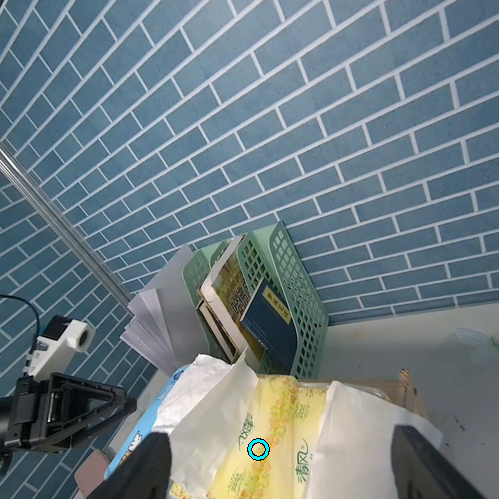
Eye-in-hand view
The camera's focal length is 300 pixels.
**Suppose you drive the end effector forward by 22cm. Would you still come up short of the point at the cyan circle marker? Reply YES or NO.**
NO

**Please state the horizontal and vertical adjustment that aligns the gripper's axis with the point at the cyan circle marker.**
Shift it 1.4cm to the left and 16.2cm down.

